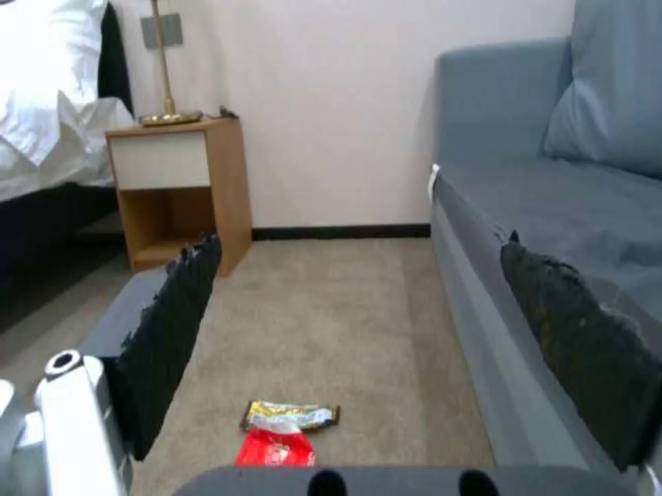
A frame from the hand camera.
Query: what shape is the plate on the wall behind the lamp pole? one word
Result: rectangular
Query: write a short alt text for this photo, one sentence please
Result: a robot gripper's view of a carpeted room with a bed, a nightstand, a sofa and some wrappers on the floor.
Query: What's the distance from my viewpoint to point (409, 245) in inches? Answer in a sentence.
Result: I'd estimate 57 in.
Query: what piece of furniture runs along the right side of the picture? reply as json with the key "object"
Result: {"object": "sofa"}
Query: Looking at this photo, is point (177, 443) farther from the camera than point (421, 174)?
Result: no
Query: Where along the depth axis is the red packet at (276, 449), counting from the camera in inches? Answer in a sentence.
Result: It's roughly 25 in from the lens.
